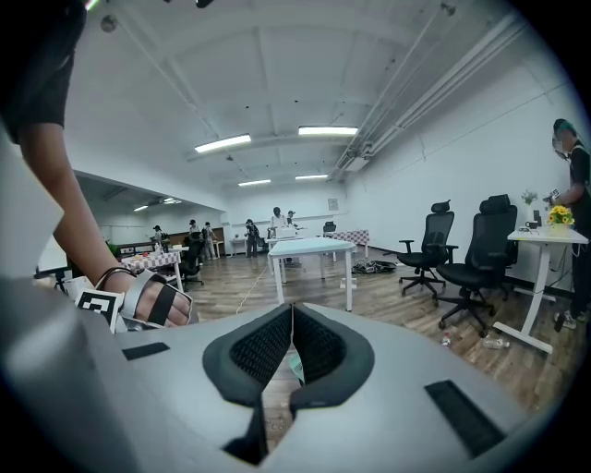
How far is the point at x=249, y=180 from me, looking through this camera in metres?
approximately 5.18m

What's the distance from my viewpoint to the point at x=221, y=213 in metres?
approximately 5.57m

How much distance lies between the point at x=226, y=263 and the point at x=249, y=180, point to point in metres?
approximately 3.26m

Which of these is closer to the viewer: the point at x=200, y=152 or the point at x=370, y=264?
the point at x=370, y=264

Tell me the distance between the camera and the point at x=313, y=181. In metres, please.
approximately 5.81m

Find the depth of the point at x=360, y=187. In metres, please.
approximately 4.73m

What's the distance to the point at x=226, y=263 from the camera position in metres?
approximately 4.36m

Tell me how far it is between the point at x=313, y=181 and the point at x=360, y=187. In metres, please.
approximately 2.03m

